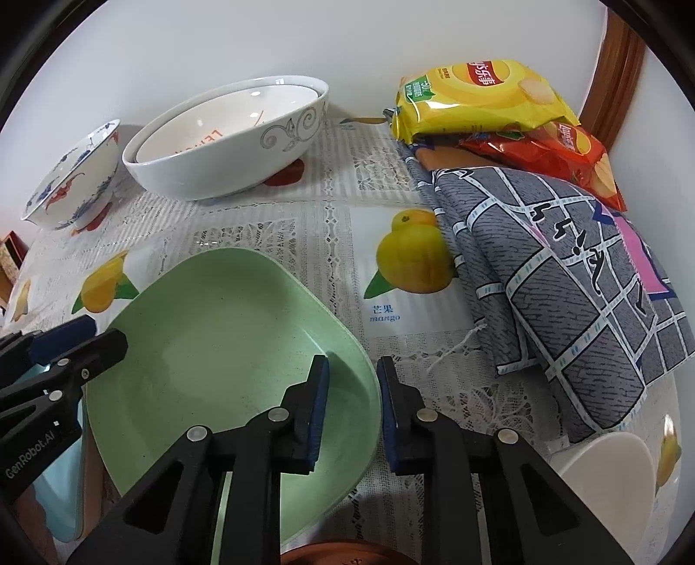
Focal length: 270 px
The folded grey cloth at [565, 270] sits 0.10 m from the camera.
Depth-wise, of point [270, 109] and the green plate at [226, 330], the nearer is the green plate at [226, 330].
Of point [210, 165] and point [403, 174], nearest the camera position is point [210, 165].
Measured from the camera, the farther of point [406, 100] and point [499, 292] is point [406, 100].
